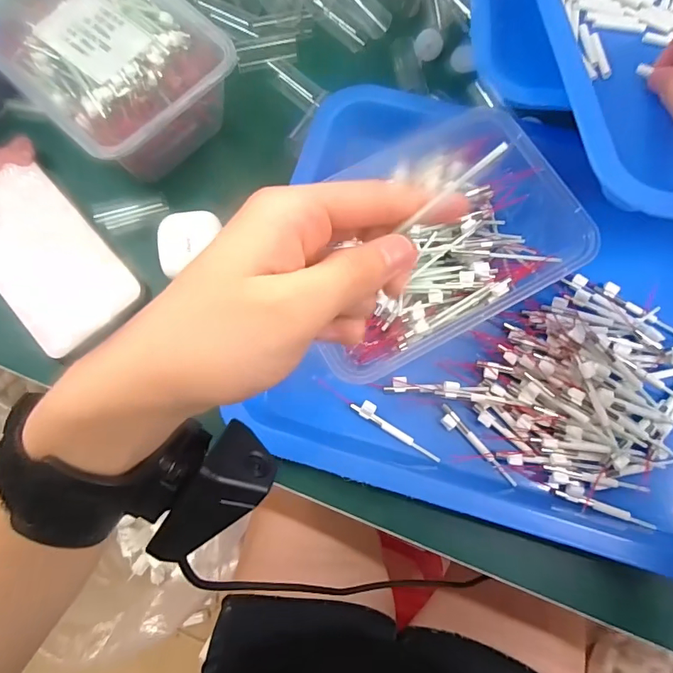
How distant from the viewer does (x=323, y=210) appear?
156mm

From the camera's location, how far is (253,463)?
188 mm

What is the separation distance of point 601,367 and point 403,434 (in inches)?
4.95

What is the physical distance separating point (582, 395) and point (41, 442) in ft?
0.910

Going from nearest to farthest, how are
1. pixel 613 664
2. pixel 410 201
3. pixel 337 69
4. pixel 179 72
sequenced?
pixel 410 201, pixel 179 72, pixel 337 69, pixel 613 664

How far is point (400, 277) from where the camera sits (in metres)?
0.174

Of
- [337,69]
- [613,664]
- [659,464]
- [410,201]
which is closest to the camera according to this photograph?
[410,201]

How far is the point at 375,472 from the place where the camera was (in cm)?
26.9

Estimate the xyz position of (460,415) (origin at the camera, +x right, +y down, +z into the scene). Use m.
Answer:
(0.078, 0.050, 0.295)

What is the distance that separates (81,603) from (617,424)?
696mm

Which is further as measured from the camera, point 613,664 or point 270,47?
point 613,664

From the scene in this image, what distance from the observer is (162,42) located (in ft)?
1.005

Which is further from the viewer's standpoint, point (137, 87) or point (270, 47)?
point (270, 47)

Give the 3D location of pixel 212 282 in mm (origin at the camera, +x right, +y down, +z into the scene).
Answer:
(-38, -16, 139)

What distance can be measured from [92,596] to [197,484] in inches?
24.16

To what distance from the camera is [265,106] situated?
360 millimetres

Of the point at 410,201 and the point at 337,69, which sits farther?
the point at 337,69

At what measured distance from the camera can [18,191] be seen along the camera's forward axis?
33.4 centimetres

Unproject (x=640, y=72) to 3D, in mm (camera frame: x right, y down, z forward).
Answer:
(175, -153, 271)

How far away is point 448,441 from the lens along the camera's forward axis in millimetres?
291

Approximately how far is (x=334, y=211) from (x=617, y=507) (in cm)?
25.6

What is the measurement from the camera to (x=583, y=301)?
31.1 centimetres

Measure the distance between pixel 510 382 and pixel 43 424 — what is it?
0.257m
